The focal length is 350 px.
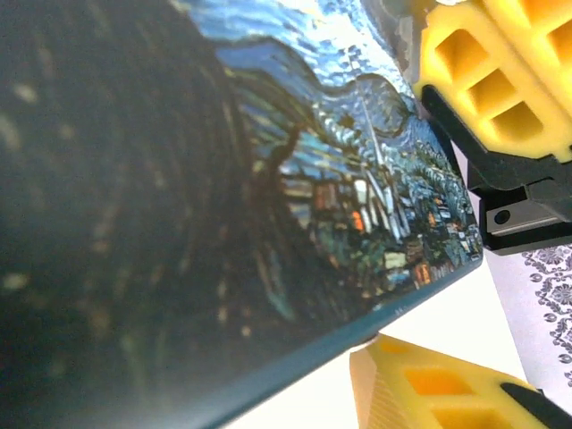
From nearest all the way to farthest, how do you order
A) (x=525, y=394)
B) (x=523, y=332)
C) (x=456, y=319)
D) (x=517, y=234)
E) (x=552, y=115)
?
(x=525, y=394)
(x=552, y=115)
(x=517, y=234)
(x=456, y=319)
(x=523, y=332)

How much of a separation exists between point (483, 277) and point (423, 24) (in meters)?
0.441

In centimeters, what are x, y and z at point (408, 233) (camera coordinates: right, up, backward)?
(2.5, -0.3, -6.8)

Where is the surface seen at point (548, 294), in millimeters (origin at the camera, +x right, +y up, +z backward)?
(392, -112, -507)

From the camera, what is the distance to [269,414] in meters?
0.123

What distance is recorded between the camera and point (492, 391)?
6.1cm

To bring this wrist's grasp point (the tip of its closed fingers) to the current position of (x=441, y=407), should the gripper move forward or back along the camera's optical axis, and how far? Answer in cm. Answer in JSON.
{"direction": "back", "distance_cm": 3.6}

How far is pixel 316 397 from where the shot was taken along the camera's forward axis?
143 millimetres

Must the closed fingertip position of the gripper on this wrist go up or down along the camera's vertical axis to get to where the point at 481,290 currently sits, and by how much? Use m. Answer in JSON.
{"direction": "down", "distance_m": 0.053}

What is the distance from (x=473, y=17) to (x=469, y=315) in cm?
33.8

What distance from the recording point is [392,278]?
0.060 meters

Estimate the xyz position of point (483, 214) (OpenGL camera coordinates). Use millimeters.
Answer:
(79, 1, -136)

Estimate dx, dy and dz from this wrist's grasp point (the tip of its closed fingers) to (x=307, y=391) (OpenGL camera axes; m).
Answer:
(0.010, -0.035, -0.046)

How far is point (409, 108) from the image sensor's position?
0.087 m

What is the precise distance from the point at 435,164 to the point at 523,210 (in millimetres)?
54

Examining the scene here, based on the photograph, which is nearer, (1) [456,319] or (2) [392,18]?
(2) [392,18]

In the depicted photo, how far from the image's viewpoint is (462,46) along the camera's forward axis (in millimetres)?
87

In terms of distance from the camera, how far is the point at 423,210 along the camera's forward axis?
0.251 ft

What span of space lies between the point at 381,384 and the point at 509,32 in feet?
0.255

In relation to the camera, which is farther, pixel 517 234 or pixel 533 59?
pixel 517 234

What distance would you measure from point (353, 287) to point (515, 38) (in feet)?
0.217

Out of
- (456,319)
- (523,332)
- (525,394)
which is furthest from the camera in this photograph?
(523,332)

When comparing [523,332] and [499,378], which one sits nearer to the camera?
[499,378]

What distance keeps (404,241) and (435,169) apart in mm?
34

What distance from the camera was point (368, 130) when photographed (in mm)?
66

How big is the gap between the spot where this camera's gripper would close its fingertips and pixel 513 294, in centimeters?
56.9

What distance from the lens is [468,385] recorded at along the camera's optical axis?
64 mm
